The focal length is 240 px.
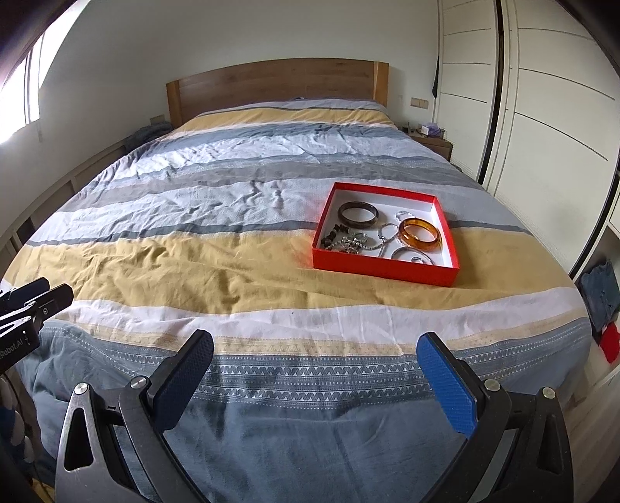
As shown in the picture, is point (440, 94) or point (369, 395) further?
point (440, 94)

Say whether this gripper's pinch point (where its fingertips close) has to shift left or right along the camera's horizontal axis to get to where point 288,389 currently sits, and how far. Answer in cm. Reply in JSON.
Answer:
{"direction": "left", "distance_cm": 2.6}

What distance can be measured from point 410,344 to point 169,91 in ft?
7.726

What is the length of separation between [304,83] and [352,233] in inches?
68.70

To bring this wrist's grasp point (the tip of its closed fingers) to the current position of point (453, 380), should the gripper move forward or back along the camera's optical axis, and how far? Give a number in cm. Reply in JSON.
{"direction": "back", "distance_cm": 6.1}

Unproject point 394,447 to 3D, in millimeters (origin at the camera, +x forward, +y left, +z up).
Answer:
(146, -66, -152)

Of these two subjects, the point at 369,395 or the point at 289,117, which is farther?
the point at 289,117

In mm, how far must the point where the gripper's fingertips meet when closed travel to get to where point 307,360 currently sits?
98

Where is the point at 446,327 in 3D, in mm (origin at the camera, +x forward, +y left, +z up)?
(240, -152, -74)

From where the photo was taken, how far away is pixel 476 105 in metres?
1.084

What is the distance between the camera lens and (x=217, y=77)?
4.486 feet

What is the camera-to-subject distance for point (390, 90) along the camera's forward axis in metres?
1.555

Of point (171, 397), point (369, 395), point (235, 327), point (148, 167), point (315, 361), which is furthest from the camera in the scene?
point (148, 167)

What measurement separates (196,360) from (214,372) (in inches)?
5.95

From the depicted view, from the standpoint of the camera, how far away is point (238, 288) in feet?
0.976

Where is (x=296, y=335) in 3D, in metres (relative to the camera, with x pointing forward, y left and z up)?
(0.235, 0.019, -0.073)

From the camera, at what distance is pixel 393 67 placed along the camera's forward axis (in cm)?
140.6

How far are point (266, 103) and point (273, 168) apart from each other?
1.159 metres

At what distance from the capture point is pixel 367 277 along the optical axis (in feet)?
1.023

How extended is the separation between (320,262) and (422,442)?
0.811 ft

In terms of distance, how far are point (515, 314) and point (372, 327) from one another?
0.218 meters

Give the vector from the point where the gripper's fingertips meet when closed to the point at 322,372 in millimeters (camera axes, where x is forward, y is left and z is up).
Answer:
(72, -5, -62)

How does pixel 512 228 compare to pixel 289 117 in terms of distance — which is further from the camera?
pixel 289 117

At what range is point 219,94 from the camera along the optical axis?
146.5cm

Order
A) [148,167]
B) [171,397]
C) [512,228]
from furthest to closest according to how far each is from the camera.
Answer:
[148,167], [512,228], [171,397]

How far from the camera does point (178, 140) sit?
1.159 metres

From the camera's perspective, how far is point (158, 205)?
18.68 inches
